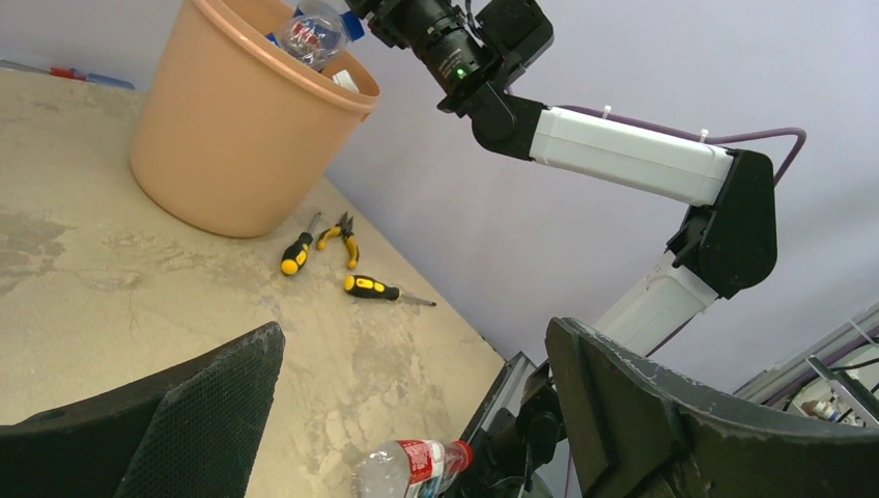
1. how far is the orange bin at x=251, y=119 off the gripper centerline, left or right?
[A] 196 millimetres to the left
[B] 196 millimetres to the right
A
2. How far from the tips of my gripper is the red-and-white label at x=425, y=451?
[A] 164 millimetres
[B] 332 millimetres
[C] 672 millimetres
[D] 1363 millimetres
B
3. How far in front of the end effector tip, along its axis, is the orange bin at x=251, y=119?
[A] 1040 millimetres
[B] 1836 millimetres
[C] 333 millimetres
[D] 589 millimetres
C
